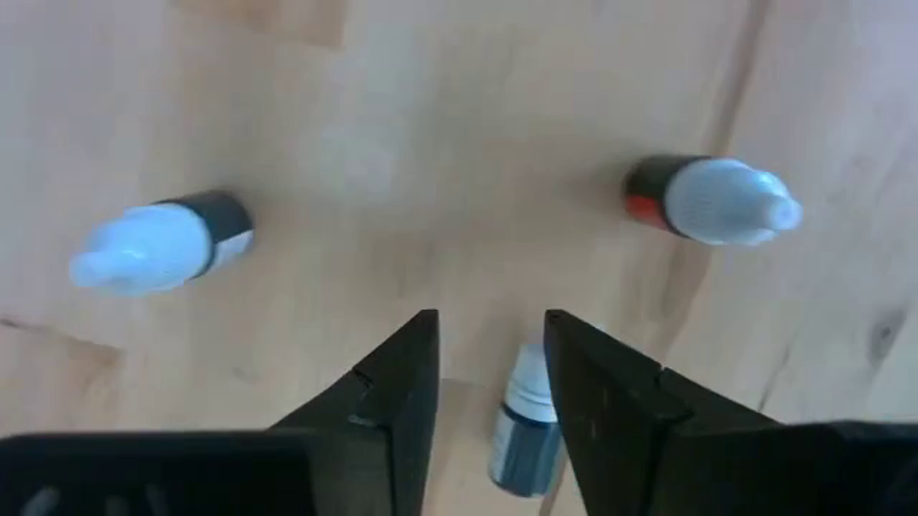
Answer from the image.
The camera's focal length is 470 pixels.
the small white-capped bottle at (527, 435) L-R distance from jaws - 0.8 cm to the right
vertical aim offset for the small white-capped bottle at (527, 435), gripper frame - 3.1 cm down
